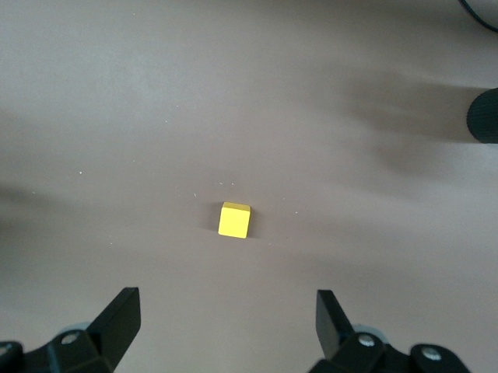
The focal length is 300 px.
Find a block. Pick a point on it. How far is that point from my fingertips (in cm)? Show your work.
Where the fingertips would meet: at (231, 297), depth ≈ 16.4 cm
Block: at (234, 219), depth ≈ 52.4 cm
Ahead = object depth − fingertip depth = 52.4 − 16.4 = 36.0 cm
Right of the fingertips ≈ -1.8 cm
Down from the fingertips ≈ -0.4 cm
Straight-line distance = √(ahead² + right² + down²) = √(36.0² + (-1.8)² + (-0.4)²) = 36.0 cm
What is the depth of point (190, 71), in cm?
53.5
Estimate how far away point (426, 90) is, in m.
0.53
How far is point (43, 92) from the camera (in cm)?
54.7
